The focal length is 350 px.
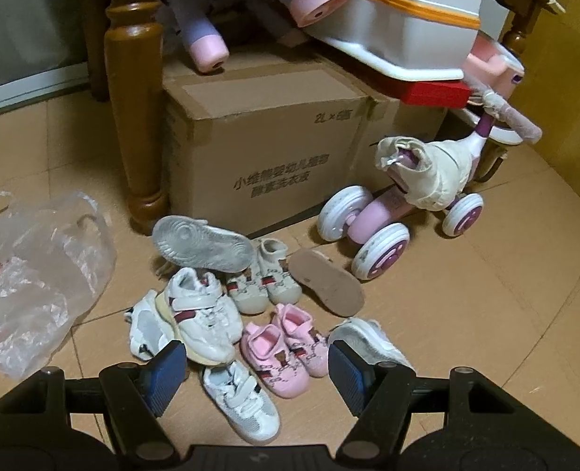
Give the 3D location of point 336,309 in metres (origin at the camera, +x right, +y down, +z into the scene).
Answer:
(0.086, 0.136, 0.637)

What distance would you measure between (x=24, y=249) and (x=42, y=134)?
24.51 inches

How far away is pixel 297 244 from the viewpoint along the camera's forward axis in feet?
2.47

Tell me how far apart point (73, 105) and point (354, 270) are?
3.475ft

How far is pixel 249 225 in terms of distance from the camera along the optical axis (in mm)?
694

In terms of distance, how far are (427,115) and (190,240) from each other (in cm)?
61.4

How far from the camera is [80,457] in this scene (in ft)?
0.16

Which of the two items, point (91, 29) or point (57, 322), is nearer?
point (57, 322)

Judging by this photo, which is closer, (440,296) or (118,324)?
(118,324)

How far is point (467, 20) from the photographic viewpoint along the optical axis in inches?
21.65

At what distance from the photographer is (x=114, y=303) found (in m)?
0.56

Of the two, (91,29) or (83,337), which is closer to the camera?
(83,337)

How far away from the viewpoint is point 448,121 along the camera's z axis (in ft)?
2.81

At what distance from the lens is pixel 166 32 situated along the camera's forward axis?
698mm

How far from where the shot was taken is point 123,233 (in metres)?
0.67

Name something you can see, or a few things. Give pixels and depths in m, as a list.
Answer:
- cardboard box (261,138): 0.541 m
- white strap sneaker (204,321): 0.470 m
- crumpled plastic bag (21,279): 0.434 m
- wooden post (132,91): 0.441 m
- pink ride-on toy (402,213): 0.687 m
- small white shoe (242,401): 0.459 m

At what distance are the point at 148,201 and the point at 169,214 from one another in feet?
0.20

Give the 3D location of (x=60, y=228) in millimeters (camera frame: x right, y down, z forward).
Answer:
(-392, -18, 514)
